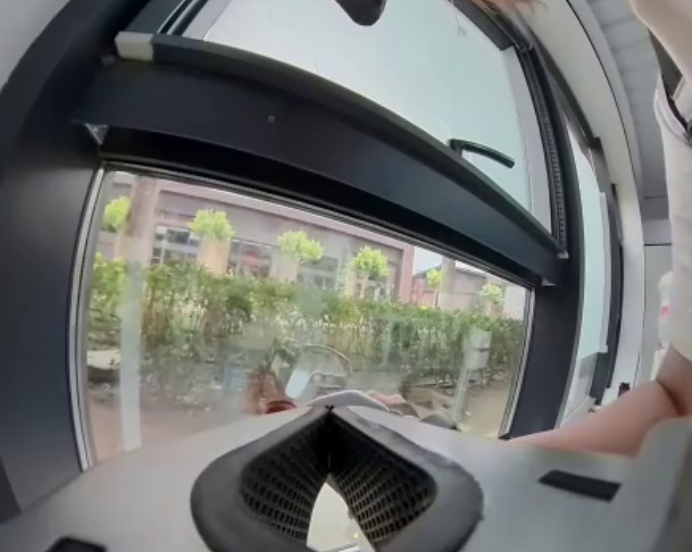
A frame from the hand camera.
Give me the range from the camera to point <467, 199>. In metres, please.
It's roughly 0.30 m from the lens.

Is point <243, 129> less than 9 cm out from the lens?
No

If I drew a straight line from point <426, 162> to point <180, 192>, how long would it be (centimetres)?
Roughly 27 cm.

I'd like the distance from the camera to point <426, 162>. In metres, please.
I'd say 0.26 m.

